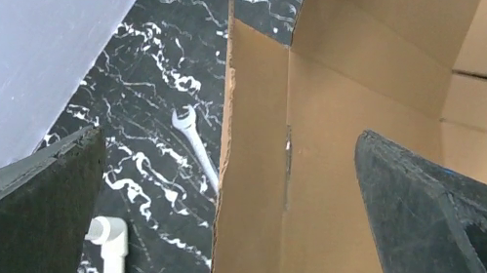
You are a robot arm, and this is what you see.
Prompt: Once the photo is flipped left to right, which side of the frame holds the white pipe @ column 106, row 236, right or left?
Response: right

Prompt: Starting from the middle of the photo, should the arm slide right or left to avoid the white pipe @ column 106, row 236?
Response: right

